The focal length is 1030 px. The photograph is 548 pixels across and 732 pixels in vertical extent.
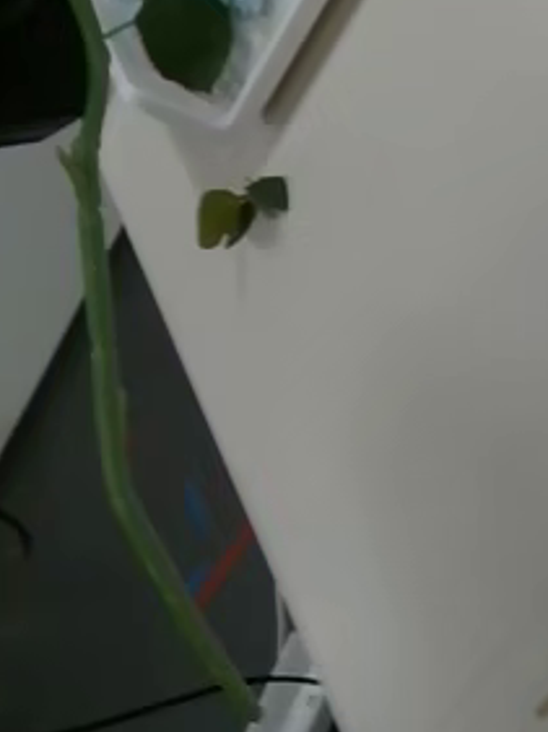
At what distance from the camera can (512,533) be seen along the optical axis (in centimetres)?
54.7

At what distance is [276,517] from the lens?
2.408ft

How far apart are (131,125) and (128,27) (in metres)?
0.21

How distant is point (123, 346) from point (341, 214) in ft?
7.05

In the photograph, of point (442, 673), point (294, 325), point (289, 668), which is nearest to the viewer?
point (442, 673)

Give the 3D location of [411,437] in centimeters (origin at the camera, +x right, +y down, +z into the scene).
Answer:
(8.6, 4.4, 63.4)

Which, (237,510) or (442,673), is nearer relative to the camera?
(442,673)

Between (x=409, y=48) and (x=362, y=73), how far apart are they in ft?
0.18

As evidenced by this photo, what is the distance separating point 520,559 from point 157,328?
222.3 cm

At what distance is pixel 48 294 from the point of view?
3076 mm

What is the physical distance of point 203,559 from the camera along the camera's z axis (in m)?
2.27

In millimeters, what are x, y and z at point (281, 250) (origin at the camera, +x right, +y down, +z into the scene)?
(7, -93, 816)

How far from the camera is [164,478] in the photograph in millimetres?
2486

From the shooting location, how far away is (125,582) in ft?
8.29

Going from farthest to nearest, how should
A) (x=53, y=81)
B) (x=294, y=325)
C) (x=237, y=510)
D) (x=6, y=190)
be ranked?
(x=6, y=190) → (x=237, y=510) → (x=294, y=325) → (x=53, y=81)

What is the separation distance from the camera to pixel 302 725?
69.58 inches

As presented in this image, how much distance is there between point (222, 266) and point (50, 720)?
82.30 inches

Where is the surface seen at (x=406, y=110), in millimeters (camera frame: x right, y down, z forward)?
(95, -183, 716)

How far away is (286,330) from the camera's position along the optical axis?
781 mm

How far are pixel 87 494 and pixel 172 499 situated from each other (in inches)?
18.05

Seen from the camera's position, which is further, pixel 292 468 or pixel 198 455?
pixel 198 455

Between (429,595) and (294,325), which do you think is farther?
(294,325)

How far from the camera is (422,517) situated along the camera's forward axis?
0.61m
